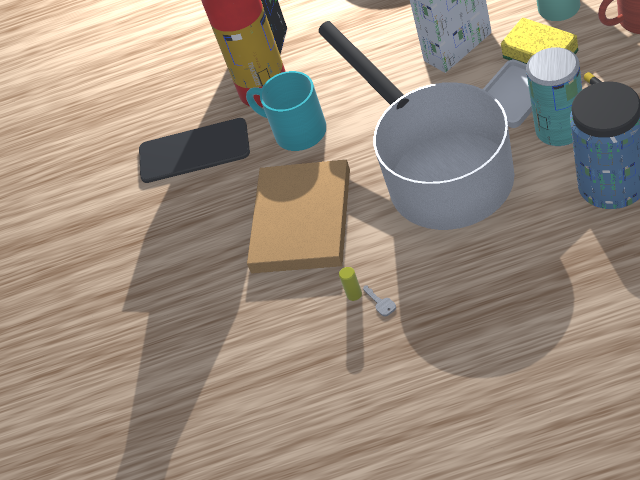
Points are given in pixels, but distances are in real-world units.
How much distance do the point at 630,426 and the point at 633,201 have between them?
31.1 centimetres

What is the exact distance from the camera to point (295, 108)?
176.5 cm

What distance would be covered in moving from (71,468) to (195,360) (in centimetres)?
19.9

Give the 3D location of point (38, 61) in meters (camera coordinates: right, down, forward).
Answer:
(-0.441, -0.280, 2.074)

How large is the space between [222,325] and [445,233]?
0.31m

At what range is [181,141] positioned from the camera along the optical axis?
1879mm

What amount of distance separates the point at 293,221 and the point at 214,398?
0.861 ft

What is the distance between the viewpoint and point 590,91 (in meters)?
1.57

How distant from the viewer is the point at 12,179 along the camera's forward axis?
6.310ft

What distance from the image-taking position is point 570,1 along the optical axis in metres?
1.84

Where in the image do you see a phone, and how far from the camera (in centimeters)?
(194, 150), 186.2 centimeters

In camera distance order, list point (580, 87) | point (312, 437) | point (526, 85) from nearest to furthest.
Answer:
1. point (312, 437)
2. point (580, 87)
3. point (526, 85)

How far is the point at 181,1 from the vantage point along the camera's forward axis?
2.08m

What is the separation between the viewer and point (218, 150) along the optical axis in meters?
1.85

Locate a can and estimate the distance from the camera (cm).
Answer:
(553, 93), 164.4 cm

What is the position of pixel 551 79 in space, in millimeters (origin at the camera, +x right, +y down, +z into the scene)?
(286, -198, 1633)

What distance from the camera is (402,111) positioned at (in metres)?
1.73

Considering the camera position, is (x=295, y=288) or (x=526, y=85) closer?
(x=295, y=288)

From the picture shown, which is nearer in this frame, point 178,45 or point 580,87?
point 580,87
